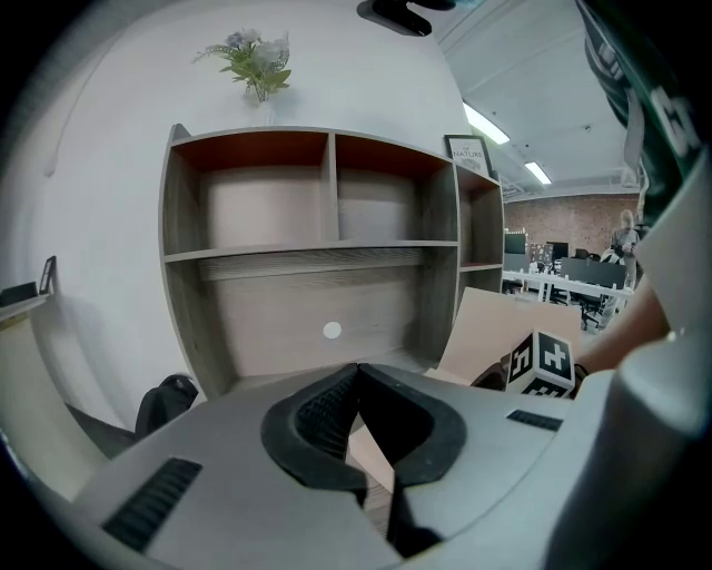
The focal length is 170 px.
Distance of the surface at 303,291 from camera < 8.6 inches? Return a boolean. false
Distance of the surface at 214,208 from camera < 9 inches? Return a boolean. false
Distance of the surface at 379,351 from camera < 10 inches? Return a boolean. false
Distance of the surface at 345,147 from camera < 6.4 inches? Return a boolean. false
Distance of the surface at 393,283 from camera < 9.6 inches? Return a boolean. false
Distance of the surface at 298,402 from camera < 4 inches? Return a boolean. true
